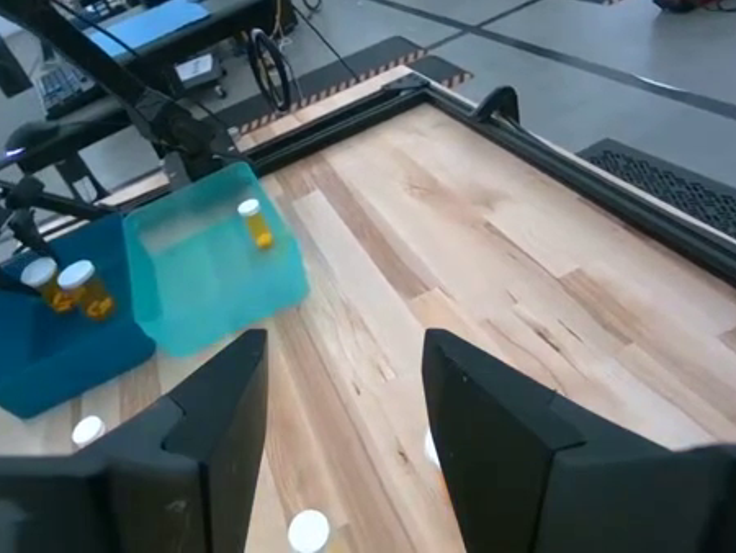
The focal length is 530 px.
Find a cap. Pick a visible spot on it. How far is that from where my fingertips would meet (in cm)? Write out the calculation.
Where the fingertips would meet: pixel (343, 356), depth ~ 10.9 cm
Cap: pixel (308, 529), depth ~ 38.9 cm
Forward = object depth - fingertip depth = 38.9 - 10.9 = 28.0 cm
Right of the fingertips ~ 0.1 cm
Down from the fingertips ~ 17.5 cm
Straight-line distance = sqrt(forward**2 + right**2 + down**2) = sqrt(28.0**2 + 0.1**2 + 17.5**2) = 33.0 cm
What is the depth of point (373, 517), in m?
0.384
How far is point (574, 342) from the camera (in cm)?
44.2
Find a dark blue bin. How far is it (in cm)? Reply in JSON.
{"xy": [97, 354], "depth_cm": 55.7}
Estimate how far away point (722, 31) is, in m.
2.683
